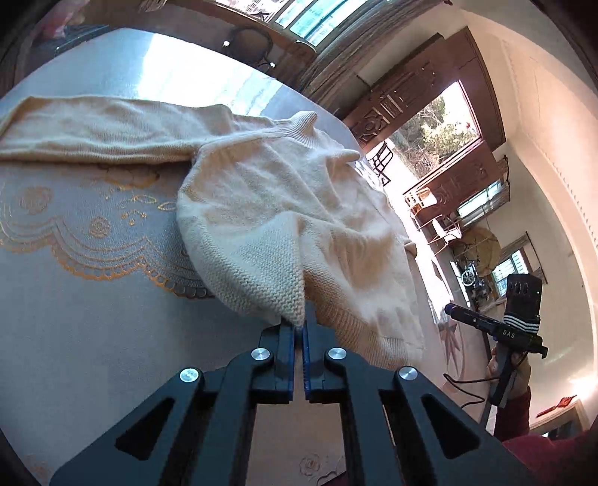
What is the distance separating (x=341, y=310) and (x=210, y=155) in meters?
0.21

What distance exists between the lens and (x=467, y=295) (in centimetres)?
445.1

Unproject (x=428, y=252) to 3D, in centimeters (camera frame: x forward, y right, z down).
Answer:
(349.3, 230.9, 5.6)

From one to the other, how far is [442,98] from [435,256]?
2.80 m

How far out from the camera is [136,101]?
19.5cm

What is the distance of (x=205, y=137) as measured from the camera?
24.8 centimetres

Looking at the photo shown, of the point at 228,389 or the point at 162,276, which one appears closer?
the point at 228,389

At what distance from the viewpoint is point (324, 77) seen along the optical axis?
1966 mm

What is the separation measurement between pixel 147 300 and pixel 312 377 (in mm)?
129

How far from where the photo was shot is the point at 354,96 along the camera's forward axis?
2279 millimetres

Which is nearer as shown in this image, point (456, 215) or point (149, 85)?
point (149, 85)

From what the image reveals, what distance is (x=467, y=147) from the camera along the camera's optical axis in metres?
2.94

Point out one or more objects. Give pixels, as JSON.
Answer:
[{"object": "tabletop", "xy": [93, 336]}]

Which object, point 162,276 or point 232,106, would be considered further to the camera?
point 232,106

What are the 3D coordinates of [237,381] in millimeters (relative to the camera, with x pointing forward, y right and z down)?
(60, -17, 40)

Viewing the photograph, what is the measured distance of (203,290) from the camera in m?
0.17

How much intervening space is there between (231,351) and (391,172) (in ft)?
13.65

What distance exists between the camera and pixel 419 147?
10.510 ft
